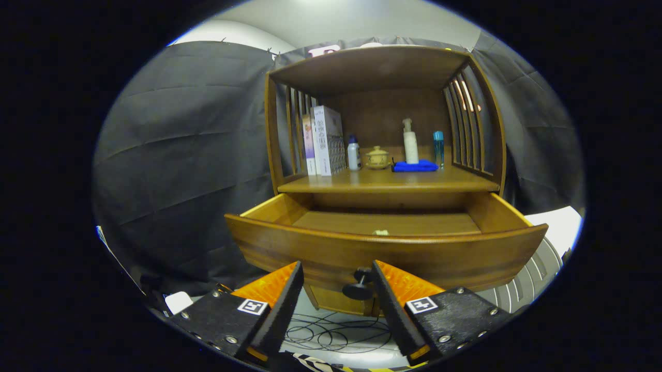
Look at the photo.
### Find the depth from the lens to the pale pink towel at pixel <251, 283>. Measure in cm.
No pale pink towel in view, so I can't say.

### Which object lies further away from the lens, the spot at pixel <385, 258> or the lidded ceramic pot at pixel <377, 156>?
The lidded ceramic pot at pixel <377, 156> sits farther back.

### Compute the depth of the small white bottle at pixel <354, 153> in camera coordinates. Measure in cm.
52.7 cm.

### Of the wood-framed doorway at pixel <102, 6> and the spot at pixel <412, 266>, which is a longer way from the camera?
The camera can't see the wood-framed doorway from here.

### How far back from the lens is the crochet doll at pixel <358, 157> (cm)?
I can't see the crochet doll here.

